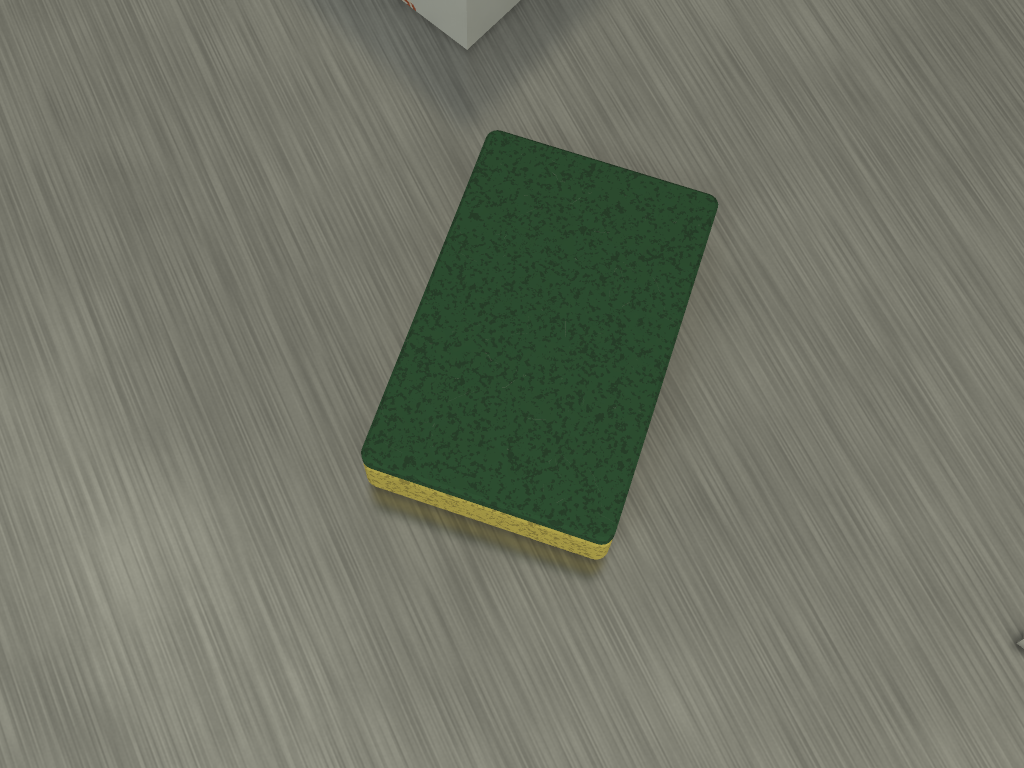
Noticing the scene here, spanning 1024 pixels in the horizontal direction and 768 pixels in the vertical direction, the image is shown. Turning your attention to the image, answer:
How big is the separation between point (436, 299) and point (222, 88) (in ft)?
0.386

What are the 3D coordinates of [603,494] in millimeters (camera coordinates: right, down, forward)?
(25, 31, 358)

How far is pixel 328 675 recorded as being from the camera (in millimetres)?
362

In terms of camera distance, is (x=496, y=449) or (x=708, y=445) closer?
(x=496, y=449)

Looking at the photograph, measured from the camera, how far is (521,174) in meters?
0.394

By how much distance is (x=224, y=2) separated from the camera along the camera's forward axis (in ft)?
1.453

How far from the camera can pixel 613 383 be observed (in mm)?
370

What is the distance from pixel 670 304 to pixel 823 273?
0.207 feet

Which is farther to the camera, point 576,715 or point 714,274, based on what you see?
point 714,274

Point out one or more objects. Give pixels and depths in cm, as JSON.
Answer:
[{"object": "sponge", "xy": [541, 344], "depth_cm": 37.3}]

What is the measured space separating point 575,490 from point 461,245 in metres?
0.083

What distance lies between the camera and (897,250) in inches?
16.35

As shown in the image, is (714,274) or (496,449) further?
(714,274)

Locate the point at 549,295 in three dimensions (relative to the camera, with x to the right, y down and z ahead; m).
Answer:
(0.011, -0.026, 0.379)

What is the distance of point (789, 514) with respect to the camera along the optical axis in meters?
0.383

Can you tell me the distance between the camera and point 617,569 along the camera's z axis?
0.375m

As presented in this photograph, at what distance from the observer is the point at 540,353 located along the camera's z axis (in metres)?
0.372

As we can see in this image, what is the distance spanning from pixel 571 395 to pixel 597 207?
6.2cm
